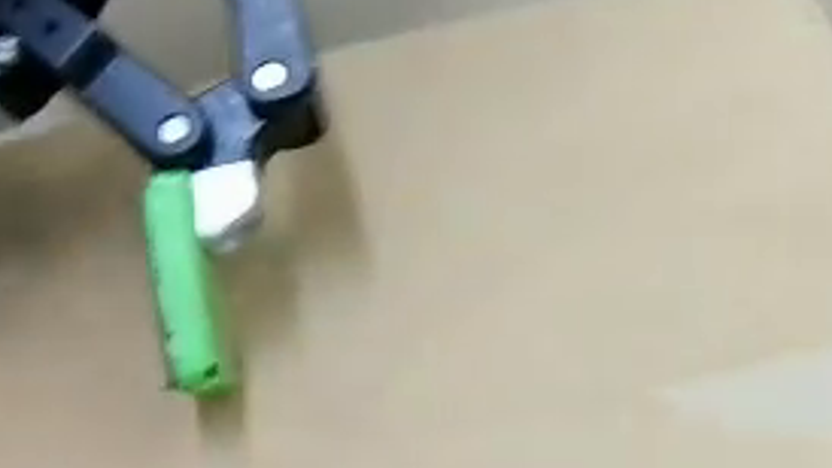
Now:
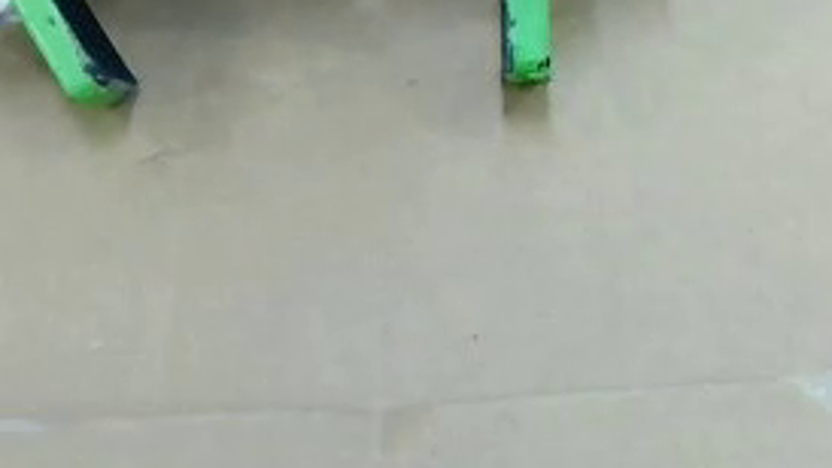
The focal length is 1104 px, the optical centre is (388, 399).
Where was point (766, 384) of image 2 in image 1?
[627, 418]
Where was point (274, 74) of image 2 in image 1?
hidden
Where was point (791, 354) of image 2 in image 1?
[648, 387]
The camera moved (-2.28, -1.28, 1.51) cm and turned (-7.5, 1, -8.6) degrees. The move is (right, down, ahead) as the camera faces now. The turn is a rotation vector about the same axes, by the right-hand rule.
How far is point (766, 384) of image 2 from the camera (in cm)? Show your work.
In image 1: (627, 418)
Lens distortion: too large to triangulate
Depth by eye ≈ 17.3 cm
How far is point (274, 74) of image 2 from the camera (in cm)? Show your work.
In image 1: hidden, so can't triangulate
Depth by eye ≈ 21.7 cm
